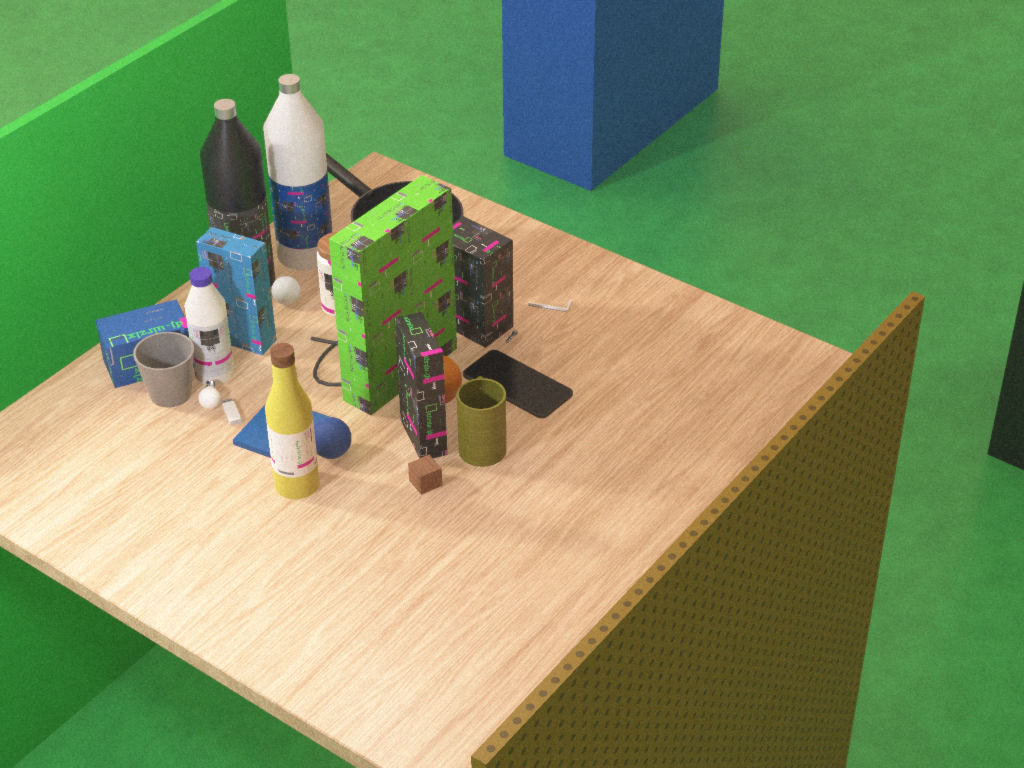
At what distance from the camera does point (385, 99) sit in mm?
4953

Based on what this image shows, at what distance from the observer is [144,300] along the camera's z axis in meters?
3.090

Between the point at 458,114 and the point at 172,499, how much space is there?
2559mm

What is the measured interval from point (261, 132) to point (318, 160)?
16.72 inches

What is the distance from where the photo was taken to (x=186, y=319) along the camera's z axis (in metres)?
2.628

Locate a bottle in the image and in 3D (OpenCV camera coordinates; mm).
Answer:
(297, 176), at (-316, -306, 2774)

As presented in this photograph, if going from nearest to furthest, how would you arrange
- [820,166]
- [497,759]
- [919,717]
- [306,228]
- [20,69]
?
[497,759]
[306,228]
[919,717]
[820,166]
[20,69]

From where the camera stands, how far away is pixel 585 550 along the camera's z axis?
242.3cm

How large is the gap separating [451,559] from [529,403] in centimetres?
31.2

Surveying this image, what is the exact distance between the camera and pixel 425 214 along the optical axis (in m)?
2.531

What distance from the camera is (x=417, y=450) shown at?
2.557 m

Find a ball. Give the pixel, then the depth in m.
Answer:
(332, 437), 2.522 m

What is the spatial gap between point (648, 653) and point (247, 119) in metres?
1.302

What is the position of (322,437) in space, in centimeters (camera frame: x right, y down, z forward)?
(-25.4, 7.2, 252.3)

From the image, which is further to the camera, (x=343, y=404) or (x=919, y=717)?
(x=919, y=717)

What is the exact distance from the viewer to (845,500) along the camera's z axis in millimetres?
2664

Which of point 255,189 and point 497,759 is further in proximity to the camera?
point 255,189

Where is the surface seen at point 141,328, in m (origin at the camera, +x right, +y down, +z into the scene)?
(-0.523, -0.078, 2.660)

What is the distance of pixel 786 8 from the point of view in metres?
5.302
